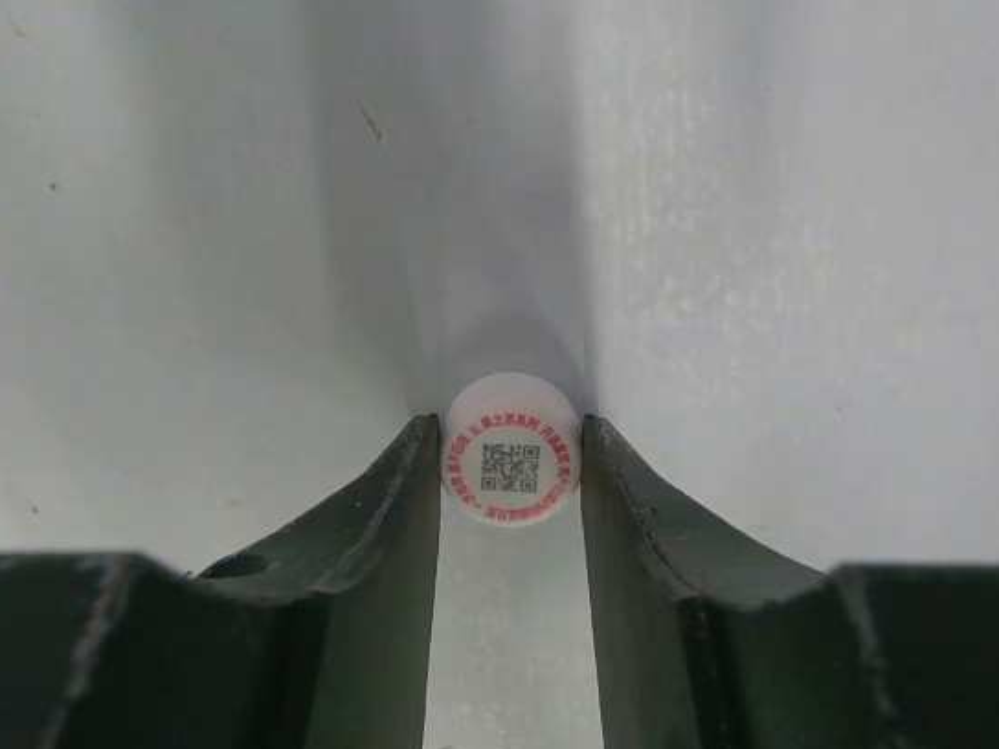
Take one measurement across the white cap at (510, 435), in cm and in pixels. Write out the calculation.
True span ~ 3.1 cm
Endpoints: (510, 373), (510, 525)
Apparent span = 525 - 373 = 152 px
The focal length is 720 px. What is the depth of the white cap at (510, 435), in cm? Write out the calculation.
Depth = focal length * true span / apparent span = 720 * 3.1 / 152 = 14.7 cm
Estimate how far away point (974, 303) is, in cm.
14.2
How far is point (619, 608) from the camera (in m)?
0.096
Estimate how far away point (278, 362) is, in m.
0.146
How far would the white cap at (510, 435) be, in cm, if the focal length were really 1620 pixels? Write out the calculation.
Depth = focal length * true span / apparent span = 1620 * 3.1 / 152 = 33.0 cm
